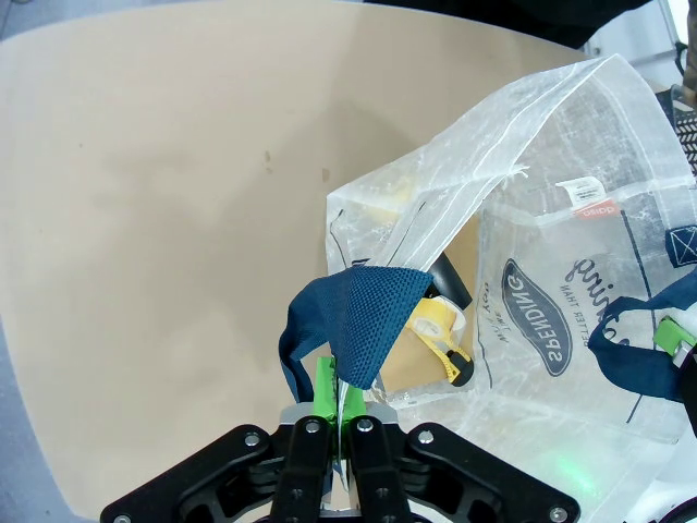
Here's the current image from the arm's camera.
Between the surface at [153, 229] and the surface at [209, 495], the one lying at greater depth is the surface at [153, 229].
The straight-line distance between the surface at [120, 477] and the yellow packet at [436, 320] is 39.8 centimetres.
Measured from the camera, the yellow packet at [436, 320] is 38.4 centimetres away.
